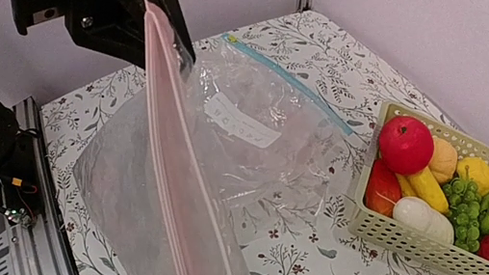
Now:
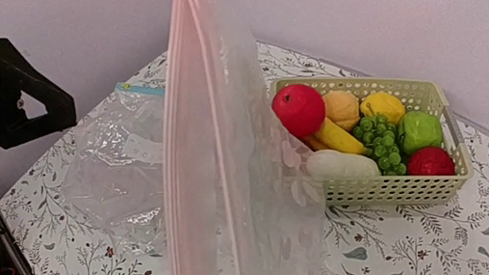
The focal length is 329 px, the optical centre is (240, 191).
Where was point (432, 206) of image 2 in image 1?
out of view
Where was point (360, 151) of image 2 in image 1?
[444, 212]
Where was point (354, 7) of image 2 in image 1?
[484, 61]
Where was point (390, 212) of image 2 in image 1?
out of view
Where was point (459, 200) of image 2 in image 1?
out of view
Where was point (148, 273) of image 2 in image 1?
hidden
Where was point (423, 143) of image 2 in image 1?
out of view
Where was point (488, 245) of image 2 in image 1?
out of view
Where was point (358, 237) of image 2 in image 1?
out of view
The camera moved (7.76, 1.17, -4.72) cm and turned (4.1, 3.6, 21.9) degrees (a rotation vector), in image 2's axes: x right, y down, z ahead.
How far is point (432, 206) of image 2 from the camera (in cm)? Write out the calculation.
Same point in image 1: out of view, so can't triangulate
Depth by eye ≈ 44.4 cm
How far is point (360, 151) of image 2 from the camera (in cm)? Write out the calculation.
Same point in image 1: (444, 212)
Lens distortion: too large to triangulate
Depth by eye ≈ 46.8 cm
